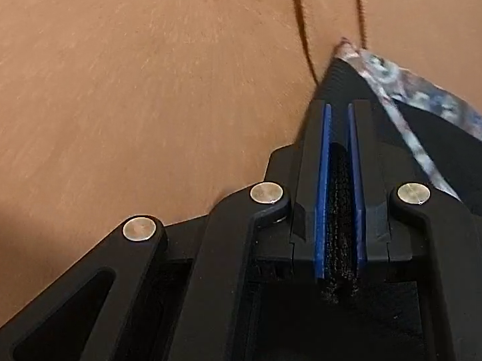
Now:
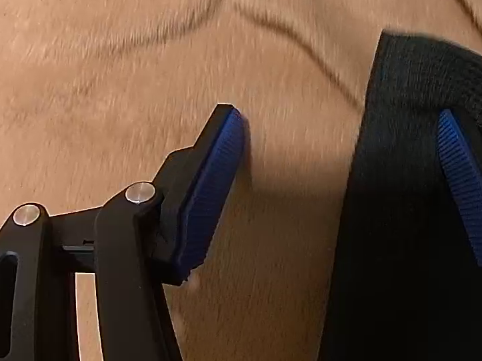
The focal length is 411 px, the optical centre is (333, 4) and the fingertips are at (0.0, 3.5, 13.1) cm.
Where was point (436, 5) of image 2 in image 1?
[349, 15]
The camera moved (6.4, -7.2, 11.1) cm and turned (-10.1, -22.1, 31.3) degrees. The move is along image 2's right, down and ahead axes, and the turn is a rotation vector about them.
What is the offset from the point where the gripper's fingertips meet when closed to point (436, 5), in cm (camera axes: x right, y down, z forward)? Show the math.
Same point in image 1: (349, 15)
Lens distortion: small
With the camera's turn undone = (349, 15) rotated by (10.1, 22.1, -31.3) degrees = (495, -115)
Shift in y = -115 - 5 = -120 px
Pixels from centre = -115 - 4 = -119 px
Depth = (focal length * move down - pixels from centre * move ahead) / shift = (411 * (-7.2) - (-119) * 11.1) / (-120) = (-2959.2 - (-1320.9)) / (-120) = -1638.3 / (-120) = 13.7 cm
Right of the camera = (x - centre x) * depth / focal length = (436 - 333) * 13.7 / 411 = 3.4 cm
Down from the camera = (y - centre y) * depth / focal length = (5 - 4) * 13.7 / 411 = 0.0 cm
From the fingertips = (right, down, depth) - fingertips = (3.4, 0.0, 13.7) - (0.0, 3.5, 13.1) = (3.4, -3.5, 0.6) cm
Would closing now pinch that exact spot? no
